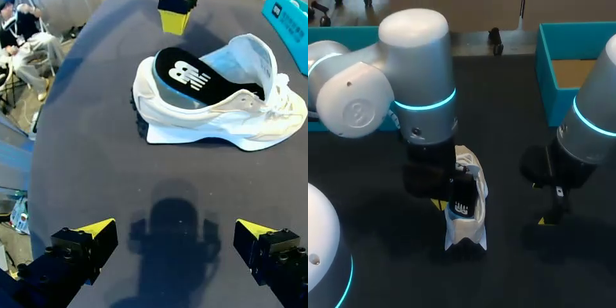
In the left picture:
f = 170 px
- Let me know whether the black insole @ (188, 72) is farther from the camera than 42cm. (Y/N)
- N
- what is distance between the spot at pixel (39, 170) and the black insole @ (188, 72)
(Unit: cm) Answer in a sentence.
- A straight line from the spot at pixel (39, 170) to the black insole @ (188, 72) would be 31.8cm long.
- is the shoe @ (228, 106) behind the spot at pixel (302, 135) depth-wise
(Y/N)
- N
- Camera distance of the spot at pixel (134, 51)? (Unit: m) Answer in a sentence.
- The camera sees the spot at pixel (134, 51) at a depth of 0.324m.
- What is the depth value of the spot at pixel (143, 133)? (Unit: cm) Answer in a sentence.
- Measured from the camera, the spot at pixel (143, 133) is 26.4cm away.
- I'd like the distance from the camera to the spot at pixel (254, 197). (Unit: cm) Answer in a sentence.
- From the viewpoint of this photo, the spot at pixel (254, 197) is 21.3cm away.
